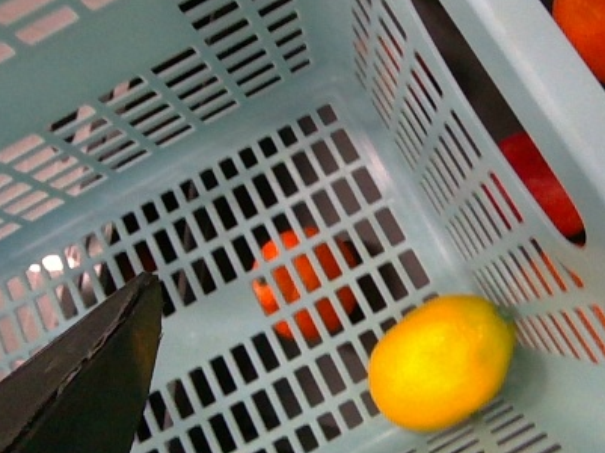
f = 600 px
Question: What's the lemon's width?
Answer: 3.0 inches

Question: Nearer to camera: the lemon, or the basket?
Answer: the basket

